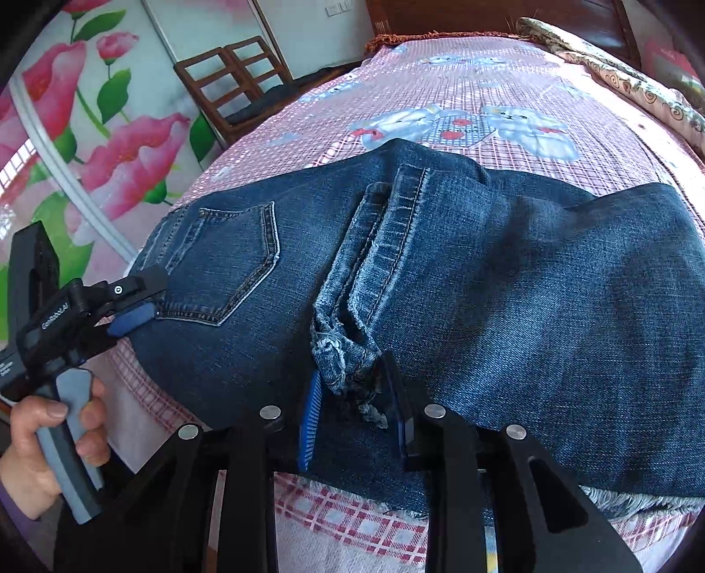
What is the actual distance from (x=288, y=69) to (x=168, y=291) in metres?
2.138

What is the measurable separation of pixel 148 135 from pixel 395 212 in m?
1.369

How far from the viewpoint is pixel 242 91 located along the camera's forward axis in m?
0.951

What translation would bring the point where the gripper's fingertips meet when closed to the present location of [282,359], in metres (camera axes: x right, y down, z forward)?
(-0.036, -0.004, 0.001)

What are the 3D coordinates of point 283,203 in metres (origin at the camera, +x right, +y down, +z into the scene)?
(-0.051, -0.067, 0.187)

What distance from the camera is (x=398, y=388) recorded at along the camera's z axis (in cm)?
9.0

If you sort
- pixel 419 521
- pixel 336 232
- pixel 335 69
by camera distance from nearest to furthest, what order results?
pixel 419 521 < pixel 336 232 < pixel 335 69

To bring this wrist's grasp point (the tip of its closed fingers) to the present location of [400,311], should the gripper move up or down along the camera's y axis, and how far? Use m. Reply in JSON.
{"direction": "up", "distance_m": 0.028}

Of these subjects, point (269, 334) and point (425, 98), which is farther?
point (425, 98)

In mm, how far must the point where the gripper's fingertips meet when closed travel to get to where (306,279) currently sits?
56

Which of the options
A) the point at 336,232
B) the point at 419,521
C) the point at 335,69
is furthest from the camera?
the point at 335,69

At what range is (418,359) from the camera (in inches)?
4.53

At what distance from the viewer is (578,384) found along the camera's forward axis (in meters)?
0.081

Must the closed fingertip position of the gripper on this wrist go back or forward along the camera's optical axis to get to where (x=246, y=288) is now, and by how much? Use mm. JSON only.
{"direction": "forward", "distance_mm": 29}

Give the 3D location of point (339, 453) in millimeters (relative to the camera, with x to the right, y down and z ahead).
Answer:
(-6, 69, 103)

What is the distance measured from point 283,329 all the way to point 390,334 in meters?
0.055

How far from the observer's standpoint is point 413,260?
138 millimetres

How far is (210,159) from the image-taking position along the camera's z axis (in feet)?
3.923

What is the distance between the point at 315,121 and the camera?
15.25 inches

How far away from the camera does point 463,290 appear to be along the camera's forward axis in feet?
0.405

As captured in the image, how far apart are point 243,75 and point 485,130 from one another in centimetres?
131.9

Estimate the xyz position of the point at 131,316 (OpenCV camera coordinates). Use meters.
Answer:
(-0.191, 0.019, 0.177)

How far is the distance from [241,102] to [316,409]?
147.3 centimetres

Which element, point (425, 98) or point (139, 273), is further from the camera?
point (425, 98)

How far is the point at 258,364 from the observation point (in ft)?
0.433

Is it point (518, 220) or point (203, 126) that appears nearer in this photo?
point (518, 220)

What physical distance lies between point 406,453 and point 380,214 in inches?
5.07
